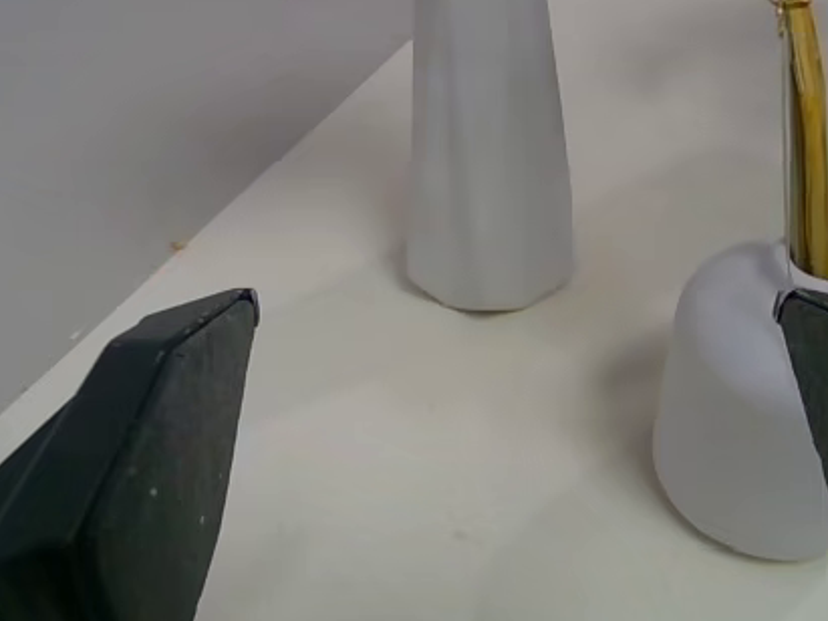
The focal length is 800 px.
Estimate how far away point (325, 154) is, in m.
0.442
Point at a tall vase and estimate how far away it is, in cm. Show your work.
Pixel: (490, 216)
Endpoints: (414, 127), (563, 127)
Size in the image = 563 − 414 = 149 px
Actual size ≈ 6.0 cm
Depth = focal length × actual size ÷ size in the image = 800 × 6.0 ÷ 149 = 32.2 cm
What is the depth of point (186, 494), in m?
0.076
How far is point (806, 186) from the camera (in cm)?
19.8
